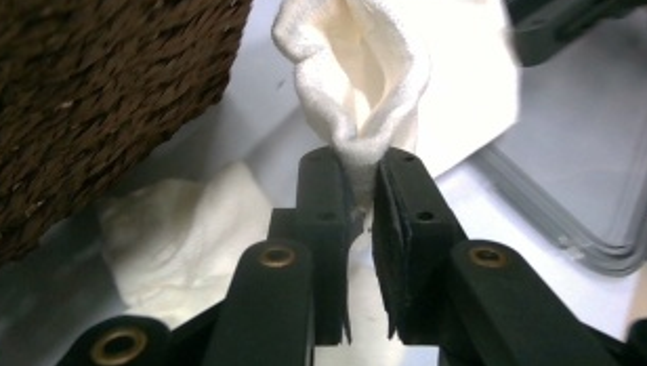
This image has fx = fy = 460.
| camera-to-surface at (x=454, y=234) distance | 0.077 m |
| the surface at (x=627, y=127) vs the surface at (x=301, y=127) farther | The surface at (x=627, y=127) |
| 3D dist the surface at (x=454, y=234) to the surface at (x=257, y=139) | 0.105 m |
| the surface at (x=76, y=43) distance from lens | 0.079 m |
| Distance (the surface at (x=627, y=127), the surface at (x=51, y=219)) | 0.273 m |
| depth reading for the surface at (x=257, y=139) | 0.168 m |
